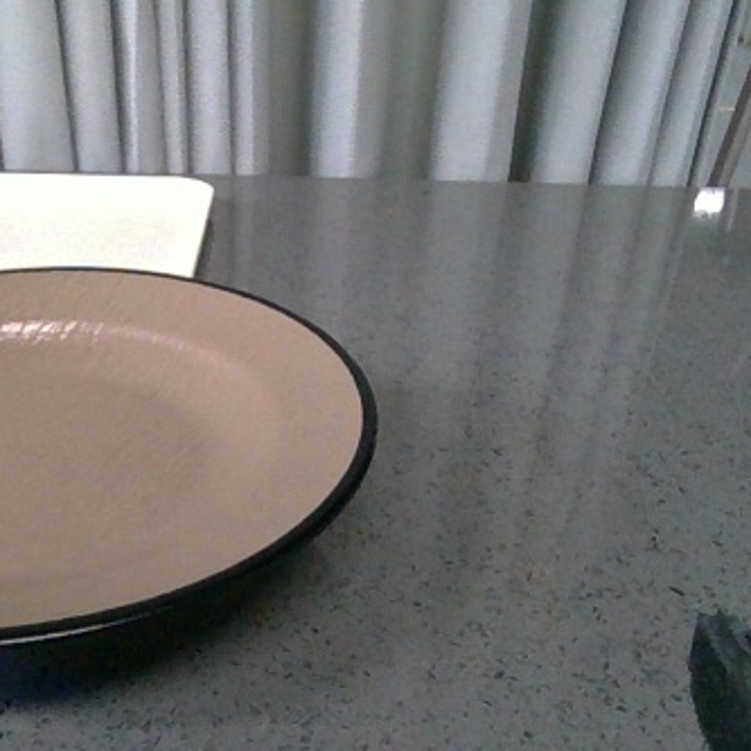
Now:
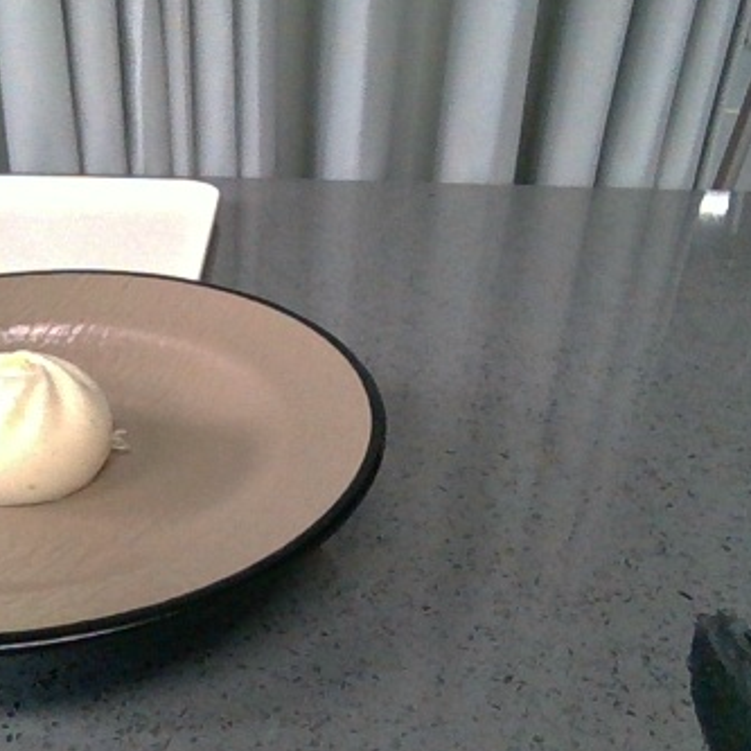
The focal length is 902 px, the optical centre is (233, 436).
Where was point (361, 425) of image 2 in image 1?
[353, 420]
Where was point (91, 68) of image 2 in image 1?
[85, 66]
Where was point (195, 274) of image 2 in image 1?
[188, 271]
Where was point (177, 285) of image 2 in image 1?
[169, 282]
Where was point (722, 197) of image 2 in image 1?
[717, 194]
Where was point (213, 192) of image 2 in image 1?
[206, 190]
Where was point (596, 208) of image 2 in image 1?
[590, 205]
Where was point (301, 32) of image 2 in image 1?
[295, 30]
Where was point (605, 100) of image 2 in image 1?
[599, 97]
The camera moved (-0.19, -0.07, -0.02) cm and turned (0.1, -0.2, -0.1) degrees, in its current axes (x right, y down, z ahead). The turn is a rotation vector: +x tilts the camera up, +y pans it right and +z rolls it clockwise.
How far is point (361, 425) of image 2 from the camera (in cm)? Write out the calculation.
Match in image 1: (353, 420)
Lens distortion: small
Corrected for the turn = (353, 420) rotated by (-0.1, 0.2, 0.1) degrees = (356, 422)
Disparity in x = 356 - 361 = -5 px, too small to triangulate
Depth by eye ≈ 27.2 cm
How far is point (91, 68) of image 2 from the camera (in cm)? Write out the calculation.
Match in image 1: (85, 66)
Lens distortion: small
Corrected for the turn = (85, 66) rotated by (-0.1, 0.2, 0.1) degrees = (89, 68)
Disparity in x = 89 - 91 = -2 px, too small to triangulate
Depth by eye ≈ 65.9 cm
